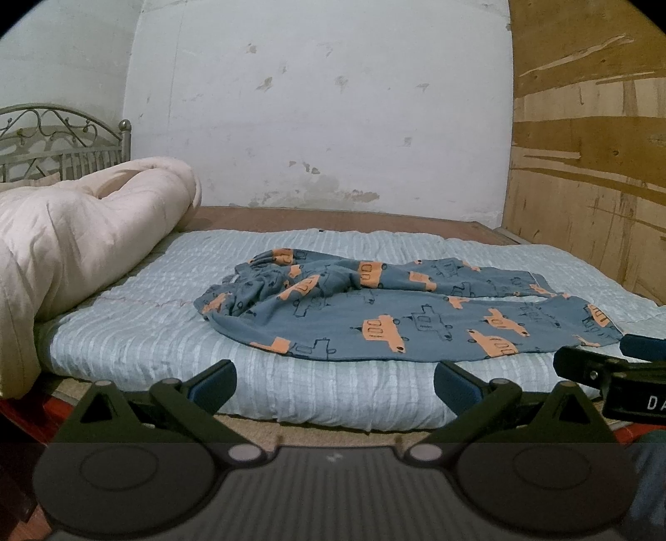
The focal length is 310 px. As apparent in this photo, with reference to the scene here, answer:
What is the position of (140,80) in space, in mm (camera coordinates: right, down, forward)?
(-1303, -1357, 1358)

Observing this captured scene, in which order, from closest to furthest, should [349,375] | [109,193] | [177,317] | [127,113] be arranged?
[349,375], [177,317], [109,193], [127,113]

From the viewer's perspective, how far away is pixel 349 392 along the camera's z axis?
262 mm

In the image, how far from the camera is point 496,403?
7.8cm

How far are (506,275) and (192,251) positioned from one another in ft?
2.322

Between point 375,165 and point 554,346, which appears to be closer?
point 554,346

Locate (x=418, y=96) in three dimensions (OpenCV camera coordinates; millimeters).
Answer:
(430, -1033, 1400)

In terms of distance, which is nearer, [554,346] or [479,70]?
[554,346]

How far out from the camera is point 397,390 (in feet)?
0.864

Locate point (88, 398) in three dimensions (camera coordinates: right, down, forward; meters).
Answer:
(-0.077, 0.034, 0.067)

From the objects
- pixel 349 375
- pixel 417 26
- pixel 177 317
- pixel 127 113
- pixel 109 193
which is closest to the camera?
pixel 349 375

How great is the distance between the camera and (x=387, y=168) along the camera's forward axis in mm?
1562

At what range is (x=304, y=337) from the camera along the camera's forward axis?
1.070 feet

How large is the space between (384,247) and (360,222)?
0.631 m

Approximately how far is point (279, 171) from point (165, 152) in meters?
0.761

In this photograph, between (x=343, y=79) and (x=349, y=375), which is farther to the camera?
(x=343, y=79)

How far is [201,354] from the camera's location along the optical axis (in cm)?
27.4

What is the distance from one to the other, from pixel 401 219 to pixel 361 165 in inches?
14.97

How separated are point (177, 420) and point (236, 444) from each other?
22 mm

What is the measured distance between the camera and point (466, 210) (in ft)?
5.315

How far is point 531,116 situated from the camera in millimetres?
1191

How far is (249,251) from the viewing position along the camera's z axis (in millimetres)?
667

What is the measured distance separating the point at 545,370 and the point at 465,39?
186.9 cm
